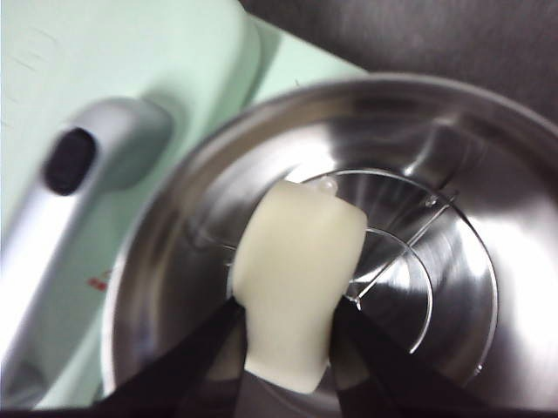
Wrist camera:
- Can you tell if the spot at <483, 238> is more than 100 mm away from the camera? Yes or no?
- yes
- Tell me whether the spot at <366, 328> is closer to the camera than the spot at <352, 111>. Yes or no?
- yes
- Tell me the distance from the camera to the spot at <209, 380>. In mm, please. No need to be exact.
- ~81 mm
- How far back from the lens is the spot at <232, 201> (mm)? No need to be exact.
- ~141 mm
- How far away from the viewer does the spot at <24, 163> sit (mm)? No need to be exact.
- ~168 mm
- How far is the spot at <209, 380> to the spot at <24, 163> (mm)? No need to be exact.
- ~139 mm
